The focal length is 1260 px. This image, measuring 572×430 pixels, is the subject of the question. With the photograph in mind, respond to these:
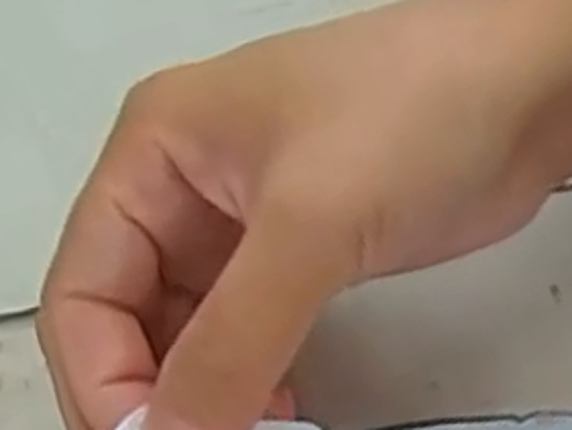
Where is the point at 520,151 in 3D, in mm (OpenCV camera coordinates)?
(46, -12, 244)

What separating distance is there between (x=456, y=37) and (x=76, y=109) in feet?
0.483

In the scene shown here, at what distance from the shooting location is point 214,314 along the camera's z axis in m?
0.221

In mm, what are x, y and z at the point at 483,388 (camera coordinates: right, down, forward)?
(45, 40, 291)

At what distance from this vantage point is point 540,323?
30.2 cm

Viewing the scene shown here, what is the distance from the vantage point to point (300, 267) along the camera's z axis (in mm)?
221

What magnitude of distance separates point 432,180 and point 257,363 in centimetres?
4.6

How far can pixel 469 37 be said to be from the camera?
0.241 meters

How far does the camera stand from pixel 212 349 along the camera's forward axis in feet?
0.728

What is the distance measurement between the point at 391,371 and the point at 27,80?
142mm

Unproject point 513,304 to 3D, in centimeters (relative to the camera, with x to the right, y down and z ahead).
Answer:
(5.5, 2.2, 30.5)

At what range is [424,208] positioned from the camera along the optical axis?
0.229m

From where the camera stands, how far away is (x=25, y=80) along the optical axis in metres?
0.361

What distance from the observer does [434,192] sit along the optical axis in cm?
23.0

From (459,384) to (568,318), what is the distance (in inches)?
1.30

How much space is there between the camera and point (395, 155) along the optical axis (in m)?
0.226
